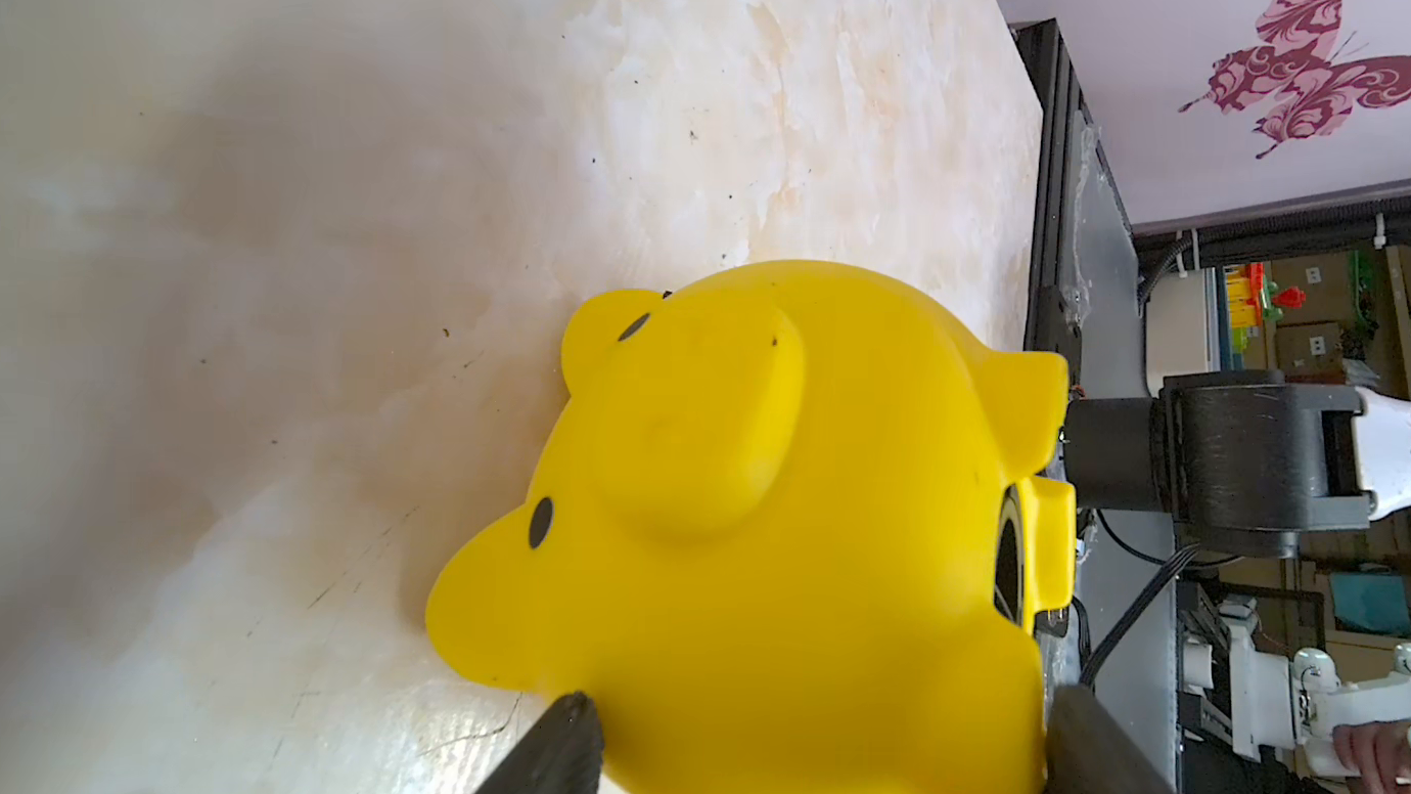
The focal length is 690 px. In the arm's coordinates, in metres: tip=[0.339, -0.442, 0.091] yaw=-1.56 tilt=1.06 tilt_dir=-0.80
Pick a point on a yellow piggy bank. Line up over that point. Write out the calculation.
Yellow piggy bank: pixel (772, 542)
Spot straight below the gripper: (808, 735)
Offset right in the image: about -0.004 m
Offset up in the image: about 0.024 m
Image right, in the arm's axes = (cos(yaw), sin(yaw)) = (cos(-1.56), sin(-1.56)) = (0.011, -1.000)
Image up, in the arm's axes = (-sin(yaw), cos(yaw)) = (1.000, 0.011)
Move = offset right * image right + offset up * image up = -0.004 * (0.011, -1.000) + 0.024 * (1.000, 0.011) = (0.024, 0.004) m
Target = tip + move = (0.339, -0.442) + (0.024, 0.004) = (0.363, -0.438) m
Distance to move = sqrt(0.024^2 + 0.004^2) = 0.024 m
Lined up before the move (within 0.02 m)? 0.024 >= 0.02, so no
